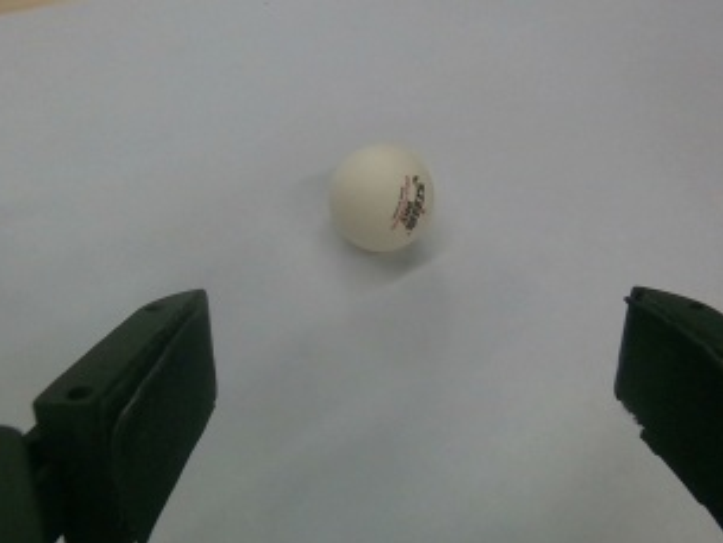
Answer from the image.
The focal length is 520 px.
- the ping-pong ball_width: 0.036 m
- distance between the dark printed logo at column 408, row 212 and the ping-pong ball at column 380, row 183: 0.014 m
